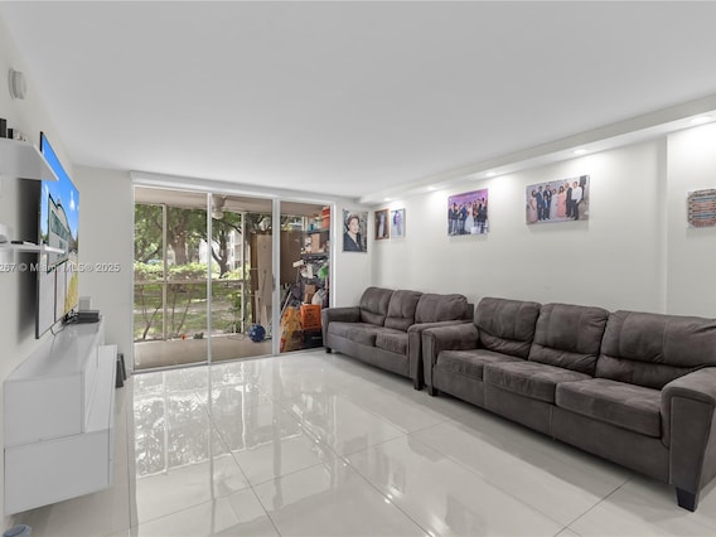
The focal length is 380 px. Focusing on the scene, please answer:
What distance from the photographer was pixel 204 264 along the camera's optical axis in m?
5.67

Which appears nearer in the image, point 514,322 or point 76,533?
point 76,533

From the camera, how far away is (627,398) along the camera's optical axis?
2471 millimetres

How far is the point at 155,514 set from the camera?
213cm

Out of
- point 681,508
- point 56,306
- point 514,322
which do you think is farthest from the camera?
point 514,322

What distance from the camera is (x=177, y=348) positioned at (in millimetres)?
5762

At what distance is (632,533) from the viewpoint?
1937 mm

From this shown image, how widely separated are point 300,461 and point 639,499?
2.10 m

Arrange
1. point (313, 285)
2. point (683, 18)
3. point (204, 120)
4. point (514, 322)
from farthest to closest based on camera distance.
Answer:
point (313, 285), point (514, 322), point (204, 120), point (683, 18)

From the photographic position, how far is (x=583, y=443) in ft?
8.64

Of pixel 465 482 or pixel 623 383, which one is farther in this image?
pixel 623 383

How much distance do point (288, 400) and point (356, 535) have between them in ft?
6.83

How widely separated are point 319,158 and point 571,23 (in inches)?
107

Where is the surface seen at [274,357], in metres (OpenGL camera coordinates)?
(-1.25, -1.33, -5.74)

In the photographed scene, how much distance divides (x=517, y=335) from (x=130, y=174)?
15.7ft

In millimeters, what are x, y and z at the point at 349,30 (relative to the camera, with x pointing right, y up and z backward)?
(-41, 1199, -1930)

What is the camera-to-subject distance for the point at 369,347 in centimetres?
494

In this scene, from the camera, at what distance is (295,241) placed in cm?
608

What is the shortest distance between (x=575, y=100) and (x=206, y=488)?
3.58 metres

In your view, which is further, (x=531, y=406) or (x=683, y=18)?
(x=531, y=406)

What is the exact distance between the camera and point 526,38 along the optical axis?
6.48 ft

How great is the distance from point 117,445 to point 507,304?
3.74m

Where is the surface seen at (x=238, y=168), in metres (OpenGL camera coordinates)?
(-1.41, 1.19, -4.55)
